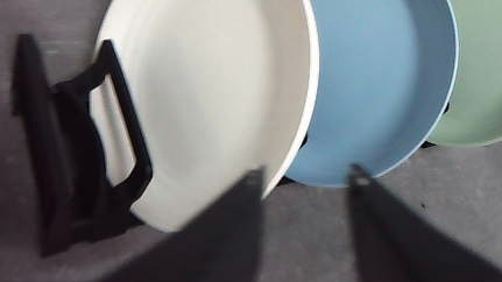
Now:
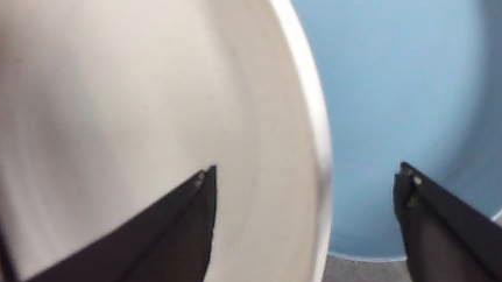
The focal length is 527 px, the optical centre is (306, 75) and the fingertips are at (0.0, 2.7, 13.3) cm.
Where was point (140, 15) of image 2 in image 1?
[219, 18]
